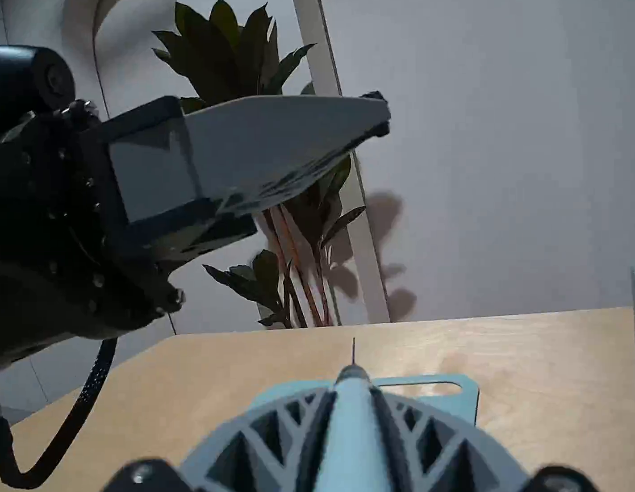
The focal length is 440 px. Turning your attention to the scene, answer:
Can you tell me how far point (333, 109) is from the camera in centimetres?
13.5

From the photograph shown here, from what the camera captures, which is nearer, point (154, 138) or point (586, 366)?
point (154, 138)

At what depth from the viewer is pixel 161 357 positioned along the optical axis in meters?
0.571

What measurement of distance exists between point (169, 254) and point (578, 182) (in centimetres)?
146.7

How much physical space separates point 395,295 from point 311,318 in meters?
0.359

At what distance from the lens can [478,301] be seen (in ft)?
5.139

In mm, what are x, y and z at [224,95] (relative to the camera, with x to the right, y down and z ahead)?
(-283, -453, 1325)

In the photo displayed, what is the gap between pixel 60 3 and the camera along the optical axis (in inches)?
77.79

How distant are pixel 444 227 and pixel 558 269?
422 millimetres

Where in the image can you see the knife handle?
(355, 456)

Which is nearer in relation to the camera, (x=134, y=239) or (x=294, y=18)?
(x=134, y=239)

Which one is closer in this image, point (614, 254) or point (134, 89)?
point (614, 254)

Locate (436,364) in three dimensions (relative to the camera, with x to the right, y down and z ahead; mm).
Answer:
(101, 100, 357)

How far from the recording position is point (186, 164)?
127mm

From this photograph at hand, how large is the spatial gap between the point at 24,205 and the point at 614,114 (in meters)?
1.333

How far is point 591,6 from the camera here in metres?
1.031

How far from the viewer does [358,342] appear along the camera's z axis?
44.9 cm

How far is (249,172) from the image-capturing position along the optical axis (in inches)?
5.04
